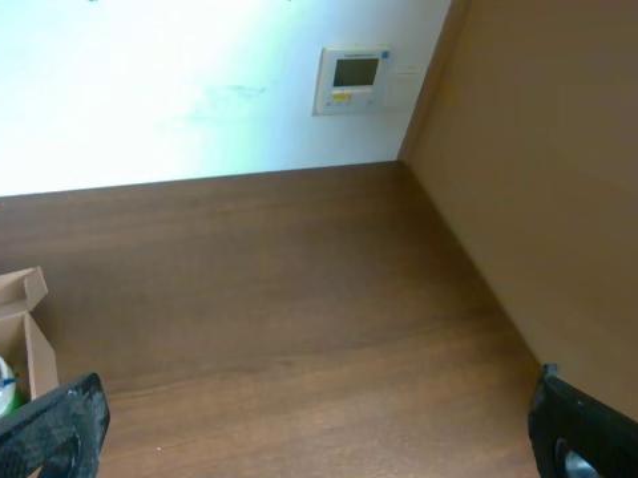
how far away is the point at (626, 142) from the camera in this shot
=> 51 centimetres.
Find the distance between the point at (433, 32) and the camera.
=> 77 centimetres.
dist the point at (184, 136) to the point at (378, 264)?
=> 42 centimetres.
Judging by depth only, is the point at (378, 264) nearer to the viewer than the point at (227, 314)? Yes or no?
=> No.
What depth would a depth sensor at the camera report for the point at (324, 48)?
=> 73 centimetres.
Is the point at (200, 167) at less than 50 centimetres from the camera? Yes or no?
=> No.
